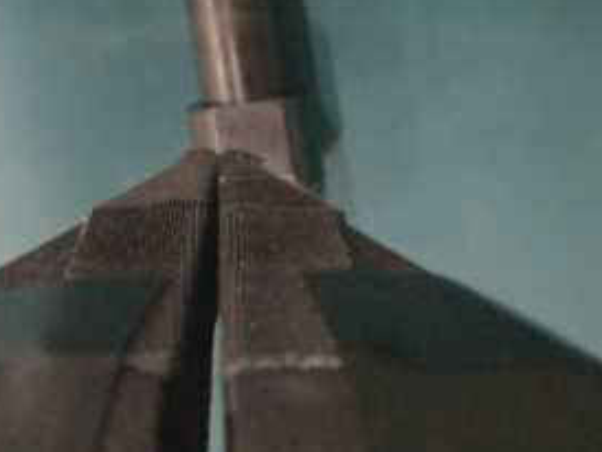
Distance from camera to the shaft at 233,7: does it exceed 15 centimetres?
a: No
b: Yes

b: Yes

Check whether the distance from the camera to the spot at 480,117 is below 50 centimetres.
a: Yes
b: No

a: Yes

Range to the spot at 154,9?
a: 40.0 centimetres
b: 23.9 centimetres

b: 23.9 centimetres

What's the distance to the spot at 517,222 from the camera position?
a: 24.9 centimetres
b: 44.3 centimetres

a: 24.9 centimetres

How far back from the lens is the spot at 537,29?
a: 16.0 centimetres
b: 24.1 centimetres

b: 24.1 centimetres

What's the camera depth reading for the spot at 295,99?
a: 13.2 centimetres
b: 40.1 centimetres
c: 69.8 centimetres
d: 23.0 centimetres

d: 23.0 centimetres

Quick one: depth of the spot at 225,55?
a: 5.4 centimetres
b: 11.0 centimetres
c: 22.6 centimetres

c: 22.6 centimetres

